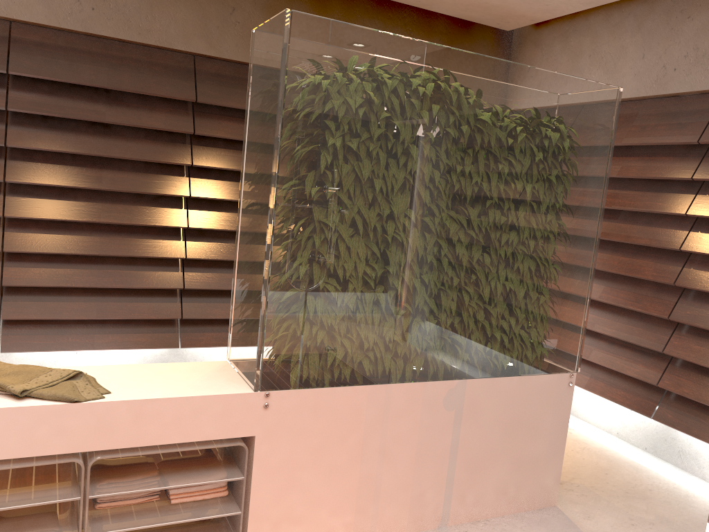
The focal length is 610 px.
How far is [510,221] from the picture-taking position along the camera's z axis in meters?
2.35

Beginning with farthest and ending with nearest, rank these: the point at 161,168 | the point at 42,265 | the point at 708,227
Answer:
the point at 161,168, the point at 42,265, the point at 708,227

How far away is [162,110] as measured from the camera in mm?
3635

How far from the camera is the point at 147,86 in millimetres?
3543

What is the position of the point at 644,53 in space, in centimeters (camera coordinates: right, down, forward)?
(171, -125, 362)

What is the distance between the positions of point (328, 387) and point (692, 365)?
7.35 feet

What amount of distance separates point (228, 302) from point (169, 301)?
0.38m

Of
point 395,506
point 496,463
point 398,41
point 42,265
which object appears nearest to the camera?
point 398,41

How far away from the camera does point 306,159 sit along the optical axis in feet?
6.39

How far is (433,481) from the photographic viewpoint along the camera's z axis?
2.38 meters

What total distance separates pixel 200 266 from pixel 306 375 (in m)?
2.03

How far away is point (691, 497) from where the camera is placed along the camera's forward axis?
2.94 metres

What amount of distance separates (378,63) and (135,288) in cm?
240

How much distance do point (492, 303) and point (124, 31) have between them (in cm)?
262

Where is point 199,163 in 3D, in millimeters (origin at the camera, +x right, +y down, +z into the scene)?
(-942, -619, 3720)

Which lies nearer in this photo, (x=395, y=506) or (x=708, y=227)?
(x=395, y=506)

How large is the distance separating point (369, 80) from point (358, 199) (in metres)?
0.39

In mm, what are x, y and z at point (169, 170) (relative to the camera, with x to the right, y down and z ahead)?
(-1119, -578, 3725)

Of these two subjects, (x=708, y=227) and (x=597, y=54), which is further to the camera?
(x=597, y=54)

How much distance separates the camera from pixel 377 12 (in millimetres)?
4154

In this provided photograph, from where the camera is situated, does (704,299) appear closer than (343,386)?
No

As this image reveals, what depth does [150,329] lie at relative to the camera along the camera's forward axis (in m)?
3.80

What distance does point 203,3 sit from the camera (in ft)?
12.0
